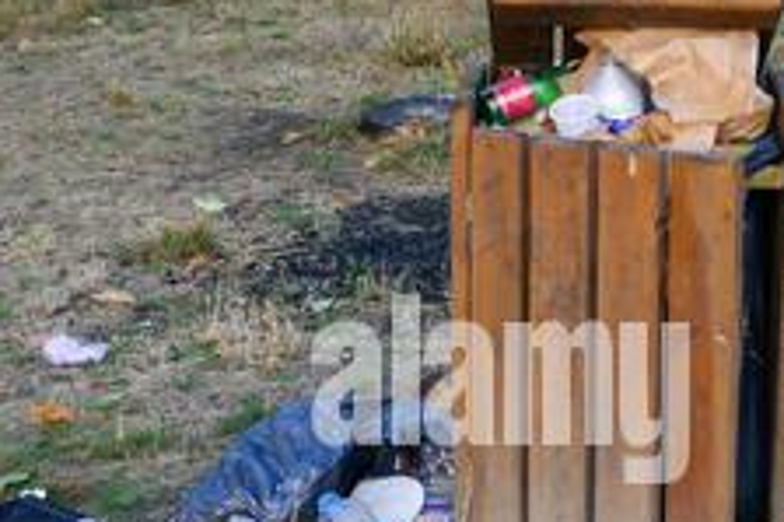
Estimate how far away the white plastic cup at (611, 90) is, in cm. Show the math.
Endpoints: (597, 66), (638, 117)
Actual size ≈ 10.6 cm
Size in the image = sqrt((638 - 597)^2 + (117 - 66)^2) = 65 px
Focal length ≈ 1720 px
Distance = focal length * actual size / size in the image = 1720 * 10.6 / 65 = 280.5 cm
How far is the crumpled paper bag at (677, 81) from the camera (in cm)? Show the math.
Endpoints: (584, 88), (765, 89)
Actual size ≈ 28.6 cm
Size in the image = sqrt((765 - 584)^2 + (89 - 88)^2) = 181 px
Distance = focal length * actual size / size in the image = 1720 * 28.6 / 181 = 271.8 cm
